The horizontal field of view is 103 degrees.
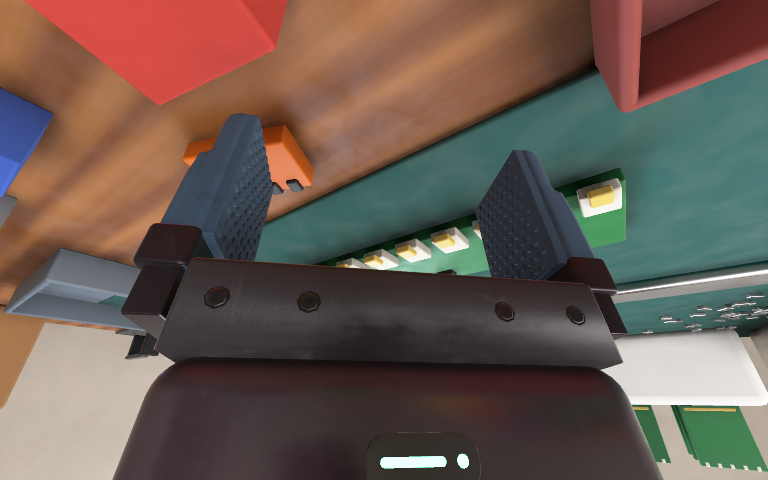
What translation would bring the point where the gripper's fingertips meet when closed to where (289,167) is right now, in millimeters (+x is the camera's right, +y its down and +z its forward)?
(-71, -25, 100)

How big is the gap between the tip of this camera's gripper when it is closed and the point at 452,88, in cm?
9.9

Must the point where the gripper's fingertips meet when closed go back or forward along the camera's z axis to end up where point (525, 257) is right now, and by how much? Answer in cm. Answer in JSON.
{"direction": "back", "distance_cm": 2.2}

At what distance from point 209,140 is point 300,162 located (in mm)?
67

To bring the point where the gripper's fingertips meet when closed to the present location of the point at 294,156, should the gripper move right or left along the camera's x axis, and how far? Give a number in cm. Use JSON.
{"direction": "left", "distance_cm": 6.6}

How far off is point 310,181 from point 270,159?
0.036 m

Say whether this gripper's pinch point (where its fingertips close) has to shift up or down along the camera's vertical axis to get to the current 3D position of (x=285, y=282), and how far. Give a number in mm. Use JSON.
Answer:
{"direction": "down", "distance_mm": 38}

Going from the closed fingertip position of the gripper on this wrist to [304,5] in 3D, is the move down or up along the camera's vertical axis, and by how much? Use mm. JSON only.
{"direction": "up", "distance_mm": 86}

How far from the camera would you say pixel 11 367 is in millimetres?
620

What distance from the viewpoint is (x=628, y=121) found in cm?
20.4

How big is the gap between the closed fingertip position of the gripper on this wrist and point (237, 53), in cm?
7.2

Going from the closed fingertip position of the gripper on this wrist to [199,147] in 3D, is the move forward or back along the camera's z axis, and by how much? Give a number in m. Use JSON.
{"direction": "forward", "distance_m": 0.094}

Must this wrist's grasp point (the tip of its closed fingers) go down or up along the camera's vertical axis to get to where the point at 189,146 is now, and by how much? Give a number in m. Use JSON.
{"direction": "up", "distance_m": 0.040}

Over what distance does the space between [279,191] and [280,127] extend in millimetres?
56

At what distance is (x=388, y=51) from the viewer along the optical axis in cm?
16.9

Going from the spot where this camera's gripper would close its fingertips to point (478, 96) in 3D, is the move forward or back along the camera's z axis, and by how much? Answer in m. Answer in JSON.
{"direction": "forward", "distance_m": 0.067}

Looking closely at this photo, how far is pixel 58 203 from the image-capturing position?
303 millimetres

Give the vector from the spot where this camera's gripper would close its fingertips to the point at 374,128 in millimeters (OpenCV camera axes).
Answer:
(-7, -51, 90)

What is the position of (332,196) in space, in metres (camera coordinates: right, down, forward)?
(-0.047, -0.040, 0.280)

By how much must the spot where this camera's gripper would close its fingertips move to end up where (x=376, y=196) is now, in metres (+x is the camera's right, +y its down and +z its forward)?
(-0.007, -0.011, 0.152)
